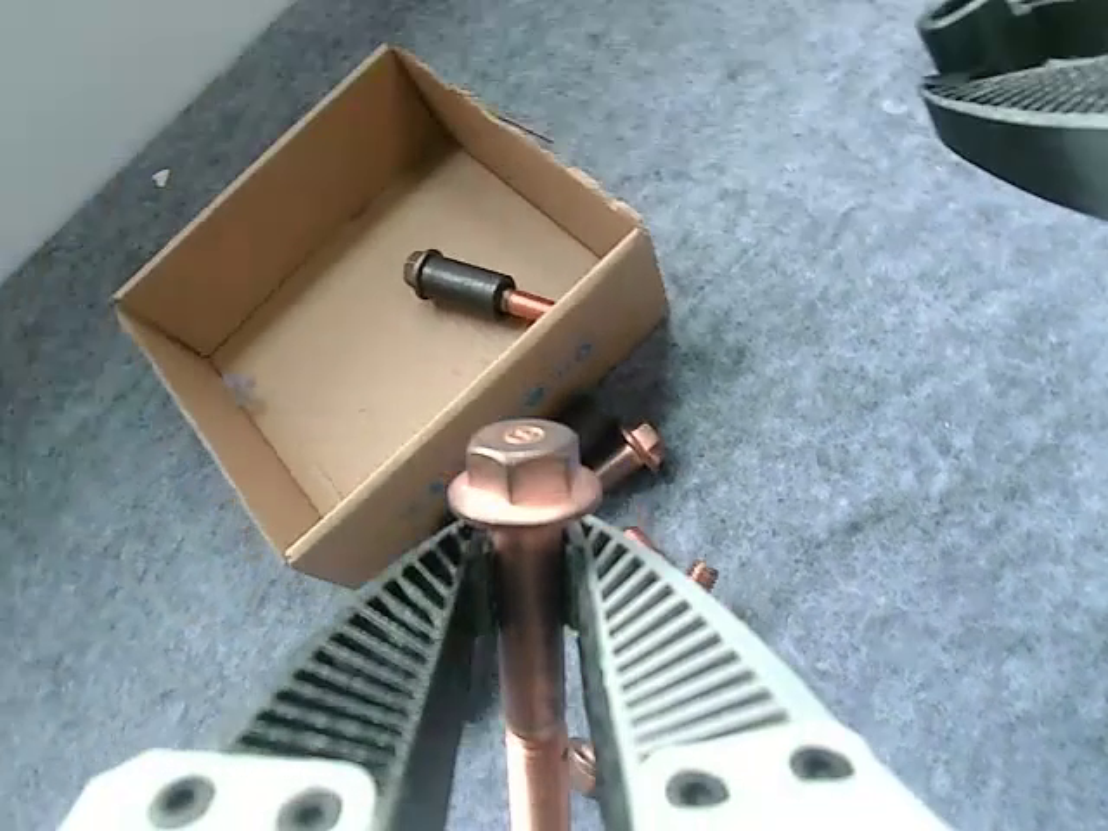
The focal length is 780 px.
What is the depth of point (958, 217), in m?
0.267
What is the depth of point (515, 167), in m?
0.309
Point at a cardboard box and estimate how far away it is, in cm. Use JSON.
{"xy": [336, 393], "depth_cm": 31.9}
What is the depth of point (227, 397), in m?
0.324
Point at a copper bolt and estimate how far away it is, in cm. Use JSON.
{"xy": [525, 483], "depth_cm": 10.8}
